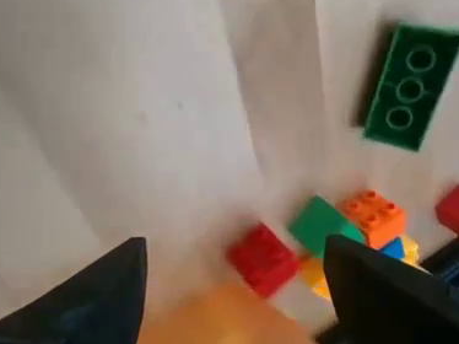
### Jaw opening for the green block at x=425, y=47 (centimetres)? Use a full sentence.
The green block at x=425, y=47 has a width of 3.1 cm.

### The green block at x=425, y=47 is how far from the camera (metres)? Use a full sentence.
The green block at x=425, y=47 is at a depth of 0.203 m.

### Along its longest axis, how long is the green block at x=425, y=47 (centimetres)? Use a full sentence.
End to end, the green block at x=425, y=47 spans about 6.3 cm.

